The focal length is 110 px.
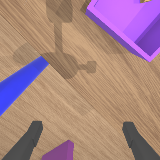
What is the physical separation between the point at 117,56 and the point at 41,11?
0.623 feet

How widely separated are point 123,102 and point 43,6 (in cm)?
30.3

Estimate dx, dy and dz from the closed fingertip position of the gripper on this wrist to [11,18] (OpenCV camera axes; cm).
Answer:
(-14.5, -17.8, 11.7)

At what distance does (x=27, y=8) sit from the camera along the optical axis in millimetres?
232

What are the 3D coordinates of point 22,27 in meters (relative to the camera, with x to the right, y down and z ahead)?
(-0.123, -0.112, 0.247)

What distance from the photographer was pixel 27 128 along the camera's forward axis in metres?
1.44

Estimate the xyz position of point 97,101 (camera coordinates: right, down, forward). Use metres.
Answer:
(0.049, 0.061, 0.321)

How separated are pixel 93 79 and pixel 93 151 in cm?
165.6

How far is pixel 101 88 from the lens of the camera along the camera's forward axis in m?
0.30

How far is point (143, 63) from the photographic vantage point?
27.3 cm

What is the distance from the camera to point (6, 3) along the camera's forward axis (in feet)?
0.75

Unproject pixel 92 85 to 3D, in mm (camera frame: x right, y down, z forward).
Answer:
(33, 14, 301)

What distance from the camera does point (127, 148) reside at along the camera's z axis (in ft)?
5.12

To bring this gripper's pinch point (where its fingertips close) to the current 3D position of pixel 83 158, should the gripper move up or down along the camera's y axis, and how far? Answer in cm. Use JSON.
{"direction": "down", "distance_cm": 109.3}

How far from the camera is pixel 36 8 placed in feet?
0.76

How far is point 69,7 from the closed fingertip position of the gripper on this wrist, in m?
0.22

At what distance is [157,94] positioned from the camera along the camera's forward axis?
309mm

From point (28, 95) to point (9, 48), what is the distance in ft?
1.63

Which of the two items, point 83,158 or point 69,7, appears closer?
point 69,7

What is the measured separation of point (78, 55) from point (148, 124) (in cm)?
30.9

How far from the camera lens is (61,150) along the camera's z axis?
57.19 inches

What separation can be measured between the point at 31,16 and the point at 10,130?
64.34 inches
